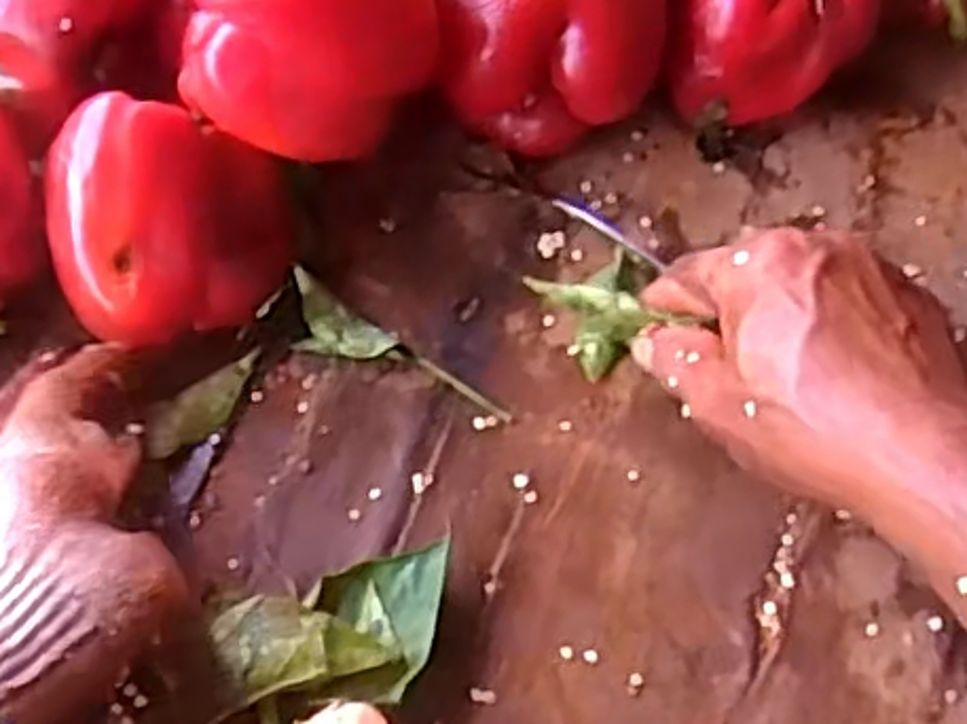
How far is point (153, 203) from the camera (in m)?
0.435
